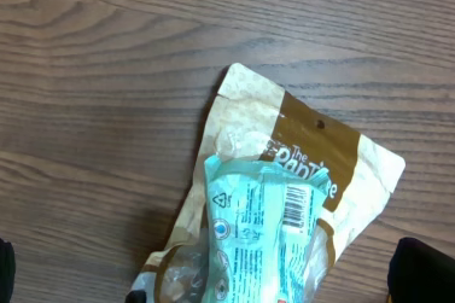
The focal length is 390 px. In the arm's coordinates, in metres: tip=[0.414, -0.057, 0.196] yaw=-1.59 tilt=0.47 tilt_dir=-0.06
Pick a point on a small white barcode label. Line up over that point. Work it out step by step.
Small white barcode label: pixel (296, 202)
Where the gripper would land: (186, 166)
Gap right in the picture ≈ 0.067 m
Gap up in the picture ≈ -0.016 m
Picture right, in the arm's axes = (cos(yaw), sin(yaw)) = (cos(-1.59), sin(-1.59)) = (-0.019, -1.000)
Picture up, in the arm's axes = (-sin(yaw), cos(yaw)) = (1.000, -0.019)
Move = gap right × picture right + gap up × picture up = 0.067 × (-0.019, -1.000) + (-0.016) × (1.000, -0.019) = (-0.017, -0.067) m
New position = tip + move = (0.414, -0.057) + (-0.017, -0.067) = (0.397, -0.124) m
Distance to move = √((-0.017)² + (-0.067)²) = 0.069 m
Lined up before the move (within 0.02 m)? 0.069 ≥ 0.02, so no
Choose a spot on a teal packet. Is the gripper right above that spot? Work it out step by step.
Teal packet: pixel (263, 202)
Where the gripper would land: (186, 166)
Gap right in the picture ≈ 0.047 m
Gap up in the picture ≈ -0.016 m
Picture right, in the arm's axes = (cos(yaw), sin(yaw)) = (cos(-1.59), sin(-1.59)) = (-0.019, -1.000)
Picture up, in the arm's axes = (-sin(yaw), cos(yaw)) = (1.000, -0.019)
Move = gap right × picture right + gap up × picture up = 0.047 × (-0.019, -1.000) + (-0.016) × (1.000, -0.019) = (-0.017, -0.047) m
New position = tip + move = (0.414, -0.057) + (-0.017, -0.047) = (0.397, -0.104) m
Distance to move = √((-0.017)² + (-0.047)²) = 0.050 m
Lined up (within 0.02 m)? 0.050 ≥ 0.02, so no
